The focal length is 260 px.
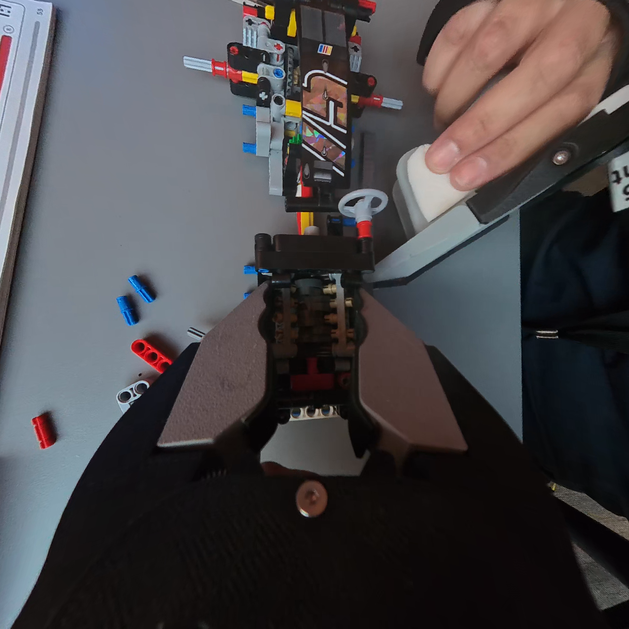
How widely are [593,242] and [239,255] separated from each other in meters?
0.288

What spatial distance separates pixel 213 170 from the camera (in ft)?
0.528

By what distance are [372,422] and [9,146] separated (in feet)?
0.706

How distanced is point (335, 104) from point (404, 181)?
0.053 meters

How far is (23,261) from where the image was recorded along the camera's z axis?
134 millimetres

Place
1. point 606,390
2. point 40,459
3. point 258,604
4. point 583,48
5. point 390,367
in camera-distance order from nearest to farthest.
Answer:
point 258,604, point 390,367, point 583,48, point 40,459, point 606,390

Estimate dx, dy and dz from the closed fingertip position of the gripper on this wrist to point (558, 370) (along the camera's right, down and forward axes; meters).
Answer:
(0.218, 0.065, 0.083)

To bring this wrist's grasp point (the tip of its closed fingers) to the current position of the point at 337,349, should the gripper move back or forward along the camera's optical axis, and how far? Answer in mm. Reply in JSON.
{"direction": "back", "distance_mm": 25}

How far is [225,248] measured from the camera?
15.8 centimetres

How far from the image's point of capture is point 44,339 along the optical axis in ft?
0.435

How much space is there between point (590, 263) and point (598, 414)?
0.410ft

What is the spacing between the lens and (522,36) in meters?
0.113

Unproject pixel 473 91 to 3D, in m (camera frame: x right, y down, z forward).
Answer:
(0.080, -0.112, 0.133)

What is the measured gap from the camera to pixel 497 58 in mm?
119

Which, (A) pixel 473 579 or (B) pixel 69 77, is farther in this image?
(B) pixel 69 77

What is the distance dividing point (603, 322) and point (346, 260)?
0.762 ft

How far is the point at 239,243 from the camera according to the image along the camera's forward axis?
0.160 metres

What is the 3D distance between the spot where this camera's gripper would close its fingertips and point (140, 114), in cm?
14.4

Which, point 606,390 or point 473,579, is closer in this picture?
point 473,579

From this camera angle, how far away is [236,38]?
0.567 feet

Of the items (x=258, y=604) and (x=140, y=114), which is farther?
(x=140, y=114)

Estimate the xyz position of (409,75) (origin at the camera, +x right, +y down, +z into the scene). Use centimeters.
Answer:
(7.3, -18.3, 20.2)

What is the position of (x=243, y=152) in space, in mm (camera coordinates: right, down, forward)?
(-44, -102, 166)

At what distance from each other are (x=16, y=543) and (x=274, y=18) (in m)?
0.286

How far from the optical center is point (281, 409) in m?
0.126

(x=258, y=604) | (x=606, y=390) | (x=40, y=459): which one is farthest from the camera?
(x=606, y=390)

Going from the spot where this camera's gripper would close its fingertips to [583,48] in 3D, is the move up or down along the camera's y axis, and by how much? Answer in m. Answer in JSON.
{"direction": "up", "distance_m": 0.090}
